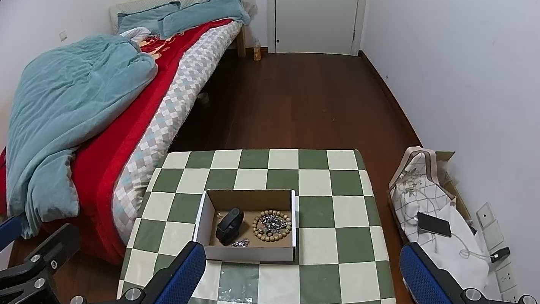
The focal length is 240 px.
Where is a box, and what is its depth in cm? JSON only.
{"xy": [218, 202], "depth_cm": 44.8}
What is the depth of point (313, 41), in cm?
201.1
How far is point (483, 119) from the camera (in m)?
0.673
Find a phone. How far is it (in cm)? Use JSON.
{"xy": [427, 223], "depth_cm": 72.1}
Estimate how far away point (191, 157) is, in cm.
56.7
